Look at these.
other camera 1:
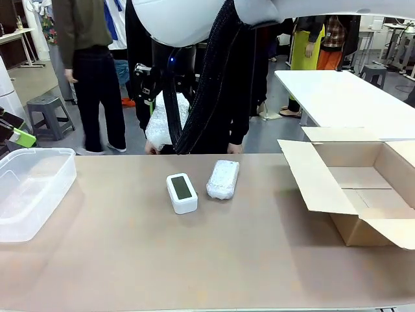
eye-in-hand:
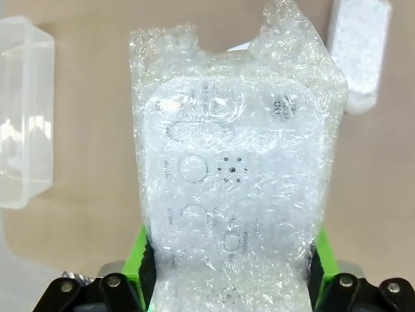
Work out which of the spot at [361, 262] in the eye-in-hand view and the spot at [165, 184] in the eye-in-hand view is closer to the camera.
It's the spot at [165, 184] in the eye-in-hand view.
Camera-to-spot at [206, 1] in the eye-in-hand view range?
Roughly 460 mm from the viewpoint.
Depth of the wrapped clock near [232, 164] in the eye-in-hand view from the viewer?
Around 113 mm.
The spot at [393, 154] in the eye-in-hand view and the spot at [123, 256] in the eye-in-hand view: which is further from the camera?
The spot at [123, 256] in the eye-in-hand view, I'd say.
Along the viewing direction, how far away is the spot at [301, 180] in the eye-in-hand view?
Estimated at 112 mm.
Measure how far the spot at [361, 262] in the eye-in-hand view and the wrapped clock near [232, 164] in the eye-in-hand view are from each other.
Somewhere around 440 mm.
